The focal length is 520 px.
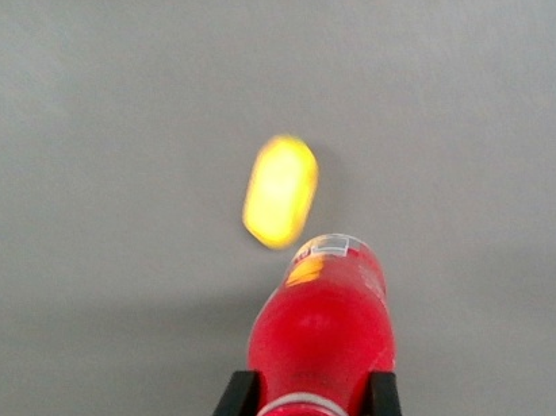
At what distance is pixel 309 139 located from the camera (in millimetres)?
419

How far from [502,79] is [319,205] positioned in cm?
17.5

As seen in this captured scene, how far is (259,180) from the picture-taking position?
384mm

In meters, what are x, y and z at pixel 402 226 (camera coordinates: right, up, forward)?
(0.101, -0.015, 0.416)

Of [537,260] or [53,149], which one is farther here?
[53,149]

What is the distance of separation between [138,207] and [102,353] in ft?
0.436

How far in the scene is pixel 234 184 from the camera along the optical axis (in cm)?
43.1

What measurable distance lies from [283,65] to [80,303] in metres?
0.263

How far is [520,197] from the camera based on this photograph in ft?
1.314

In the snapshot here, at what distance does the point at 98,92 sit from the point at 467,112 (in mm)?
295

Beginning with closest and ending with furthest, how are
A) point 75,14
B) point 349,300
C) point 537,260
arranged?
point 349,300 < point 537,260 < point 75,14

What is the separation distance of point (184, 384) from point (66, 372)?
0.104 m

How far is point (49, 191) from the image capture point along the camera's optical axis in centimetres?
45.4

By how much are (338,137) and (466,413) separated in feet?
0.851

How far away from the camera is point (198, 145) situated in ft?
1.418

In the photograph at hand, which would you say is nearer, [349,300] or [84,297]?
[349,300]

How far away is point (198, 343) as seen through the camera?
451mm

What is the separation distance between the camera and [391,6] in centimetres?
39.9

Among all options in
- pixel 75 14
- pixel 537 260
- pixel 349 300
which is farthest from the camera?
pixel 75 14

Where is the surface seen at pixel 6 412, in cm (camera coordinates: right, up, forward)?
(-23.9, -18.2, 48.4)

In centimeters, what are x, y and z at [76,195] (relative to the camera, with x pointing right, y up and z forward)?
(-16.5, 1.0, 45.1)

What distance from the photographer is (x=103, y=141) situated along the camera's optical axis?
0.443 meters

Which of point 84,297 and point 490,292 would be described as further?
point 84,297
